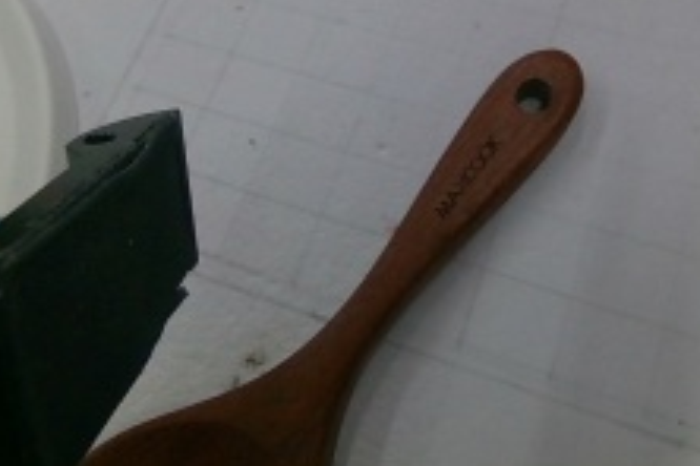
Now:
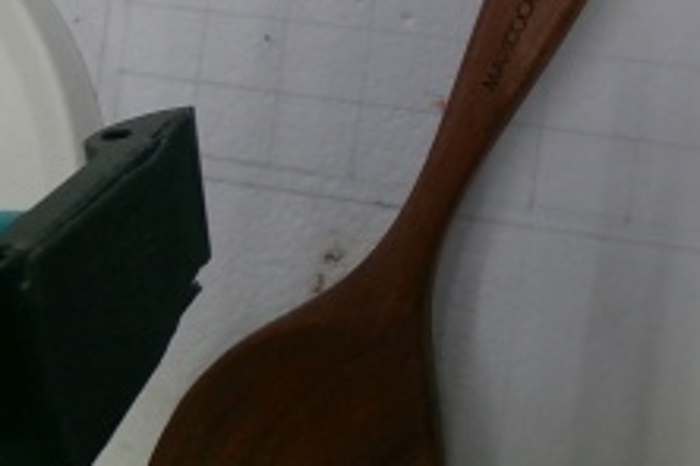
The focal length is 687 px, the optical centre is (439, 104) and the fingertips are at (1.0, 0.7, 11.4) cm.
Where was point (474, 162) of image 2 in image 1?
[414, 281]
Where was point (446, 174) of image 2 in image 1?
[384, 287]
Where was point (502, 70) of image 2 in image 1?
[456, 201]
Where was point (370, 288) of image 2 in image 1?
[282, 389]
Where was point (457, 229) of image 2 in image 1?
[383, 352]
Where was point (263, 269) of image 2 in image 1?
[182, 361]
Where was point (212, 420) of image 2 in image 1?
out of view
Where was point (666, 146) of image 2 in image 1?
[598, 308]
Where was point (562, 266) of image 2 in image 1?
[479, 413]
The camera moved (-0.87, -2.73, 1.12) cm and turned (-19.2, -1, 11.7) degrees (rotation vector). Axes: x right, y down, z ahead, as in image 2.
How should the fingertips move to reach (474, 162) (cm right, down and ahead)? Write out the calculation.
Same point in image 1: (414, 281)
Lens distortion: small
With the camera's turn undone = (414, 281) rotated by (19.2, 1, -11.7) degrees = (439, 49)
Parallax in y = 49 - 162 = -113 px
Pixels from centre = 49 - 104 = -55 px
Depth = (focal length * move down - pixels from centre * move ahead) / parallax = (687 * (-2.73) - (-55) * 1.12) / (-113) = (-1875.51 - (-61.6)) / (-113) = -1813.91 / (-113) = 16.1 cm
Right of the camera = (x - centre x) * depth / focal length = (474 - 439) * 16.1 / 687 = 0.8 cm
Down from the camera = (y - centre y) * depth / focal length = (162 - 104) * 16.1 / 687 = 1.4 cm
From the fingertips = (right, down, depth) - fingertips = (0.8, 1.4, 16.1) - (1.0, 0.7, 11.4) = (-0.2, 0.7, 4.7) cm
Between the fingers? no
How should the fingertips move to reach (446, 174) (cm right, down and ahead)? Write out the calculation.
Same point in image 1: (384, 287)
Lens distortion: small
With the camera's turn undone = (384, 287) rotated by (19.2, 1, -11.7) degrees = (412, 60)
Parallax in y = 60 - 174 = -114 px
Pixels from centre = 60 - 104 = -44 px
Depth = (focal length * move down - pixels from centre * move ahead) / parallax = (687 * (-2.73) - (-44) * 1.12) / (-114) = (-1875.51 - (-49.28)) / (-114) = -1826.23 / (-114) = 16.0 cm
Right of the camera = (x - centre x) * depth / focal length = (446 - 439) * 16.0 / 687 = 0.2 cm
Down from the camera = (y - centre y) * depth / focal length = (174 - 104) * 16.0 / 687 = 1.6 cm
From the fingertips = (right, down, depth) - fingertips = (0.2, 1.6, 16.0) - (1.0, 0.7, 11.4) = (-0.8, 0.9, 4.6) cm
Between the fingers? no
